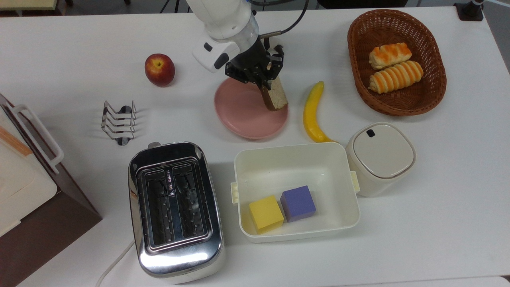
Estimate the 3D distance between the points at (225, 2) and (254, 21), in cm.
9.4
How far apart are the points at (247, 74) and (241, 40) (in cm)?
13.8
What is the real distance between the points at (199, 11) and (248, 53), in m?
0.134
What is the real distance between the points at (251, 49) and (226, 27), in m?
0.084
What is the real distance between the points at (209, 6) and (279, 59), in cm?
22.1
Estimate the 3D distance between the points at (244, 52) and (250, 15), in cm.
7.2
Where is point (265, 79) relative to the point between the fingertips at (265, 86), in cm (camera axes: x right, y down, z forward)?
-0.1, -0.7, -4.8
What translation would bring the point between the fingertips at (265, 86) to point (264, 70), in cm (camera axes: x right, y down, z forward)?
-0.5, -2.3, -6.7
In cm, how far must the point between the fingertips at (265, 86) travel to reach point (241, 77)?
7.5
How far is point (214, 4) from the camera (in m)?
0.546
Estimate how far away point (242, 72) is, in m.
0.796
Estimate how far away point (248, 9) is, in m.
0.607
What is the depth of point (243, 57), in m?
0.674
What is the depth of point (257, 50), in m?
0.677
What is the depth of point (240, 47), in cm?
63.8
